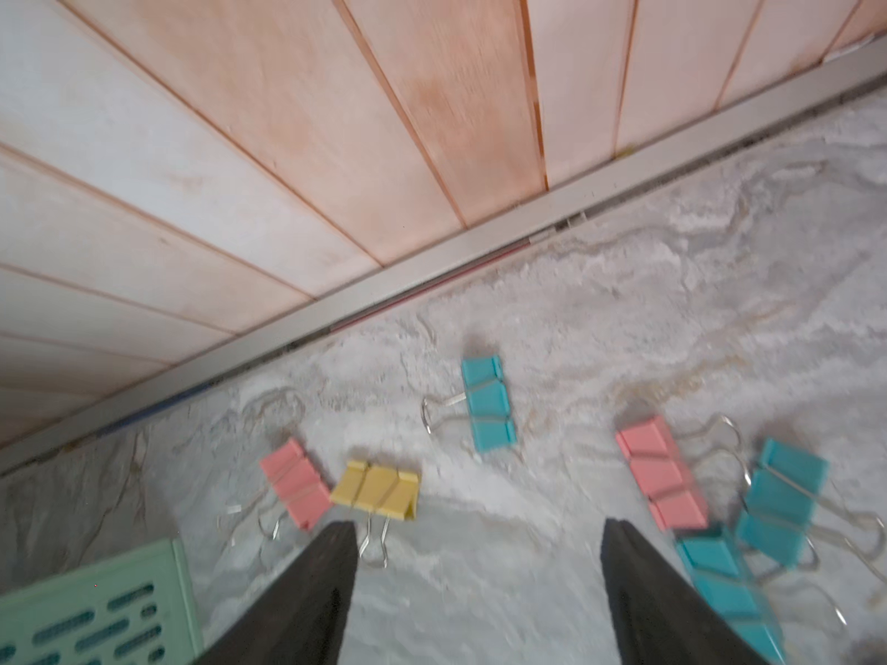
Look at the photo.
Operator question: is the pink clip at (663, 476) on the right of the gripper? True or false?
true
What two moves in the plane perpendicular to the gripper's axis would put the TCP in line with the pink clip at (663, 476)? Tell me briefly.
Go 94 mm to the right and 64 mm down.
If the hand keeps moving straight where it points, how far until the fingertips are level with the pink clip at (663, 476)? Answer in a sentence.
Along the tool axis, the pink clip at (663, 476) sits beyond the tool tip by 80 mm.
